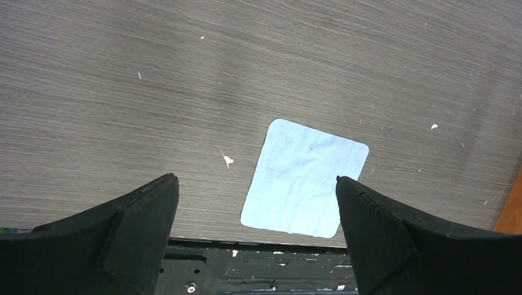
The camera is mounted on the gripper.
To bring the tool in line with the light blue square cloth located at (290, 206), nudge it right.
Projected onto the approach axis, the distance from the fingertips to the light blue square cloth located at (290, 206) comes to 7.5 centimeters.
